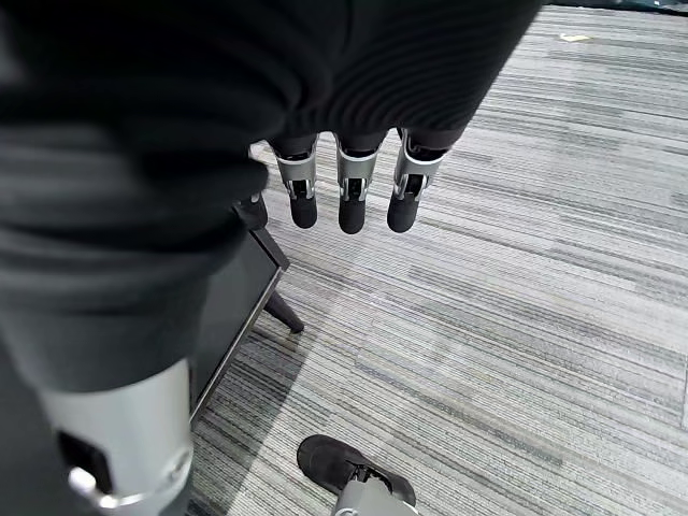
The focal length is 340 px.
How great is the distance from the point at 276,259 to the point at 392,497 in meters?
0.319

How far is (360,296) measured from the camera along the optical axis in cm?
66.0

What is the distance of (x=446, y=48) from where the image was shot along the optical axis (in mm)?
63

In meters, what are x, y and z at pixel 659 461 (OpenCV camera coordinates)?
(0.453, 0.255, 0.456)

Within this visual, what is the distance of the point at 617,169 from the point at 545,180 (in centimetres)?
12.7

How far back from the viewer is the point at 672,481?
17.46 inches

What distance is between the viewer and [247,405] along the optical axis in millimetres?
620

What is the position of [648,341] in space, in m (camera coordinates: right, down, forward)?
(0.491, 0.101, 0.517)

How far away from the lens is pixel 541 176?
680 millimetres

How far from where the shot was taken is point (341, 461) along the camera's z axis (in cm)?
52.1

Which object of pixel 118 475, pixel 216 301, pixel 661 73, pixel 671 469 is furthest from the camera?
pixel 661 73

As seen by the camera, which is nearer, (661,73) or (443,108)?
(443,108)

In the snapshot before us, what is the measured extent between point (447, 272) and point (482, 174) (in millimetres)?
239

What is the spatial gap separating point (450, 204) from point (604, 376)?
38.8cm

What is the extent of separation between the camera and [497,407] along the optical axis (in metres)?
0.528

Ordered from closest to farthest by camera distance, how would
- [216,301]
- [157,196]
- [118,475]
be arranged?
[157,196]
[118,475]
[216,301]

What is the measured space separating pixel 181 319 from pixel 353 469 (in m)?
0.520

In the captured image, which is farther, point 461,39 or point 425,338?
point 425,338

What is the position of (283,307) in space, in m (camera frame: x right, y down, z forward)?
(-0.072, 0.054, 0.552)

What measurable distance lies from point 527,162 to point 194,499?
2.908 feet

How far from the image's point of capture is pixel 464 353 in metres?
0.572

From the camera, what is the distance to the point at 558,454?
487mm

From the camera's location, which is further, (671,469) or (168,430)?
(671,469)
